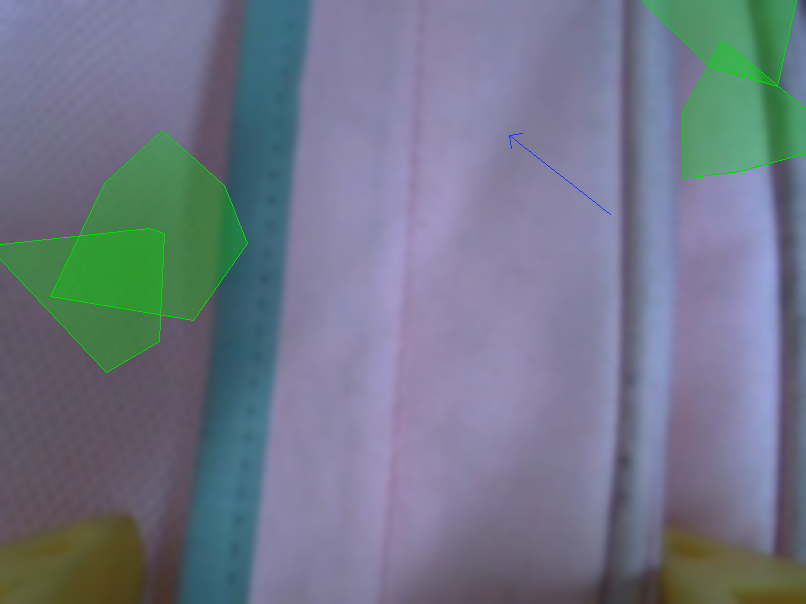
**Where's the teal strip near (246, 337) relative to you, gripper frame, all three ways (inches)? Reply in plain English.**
It needs 0.7 in left, 1.2 in up and 0.3 in forward.

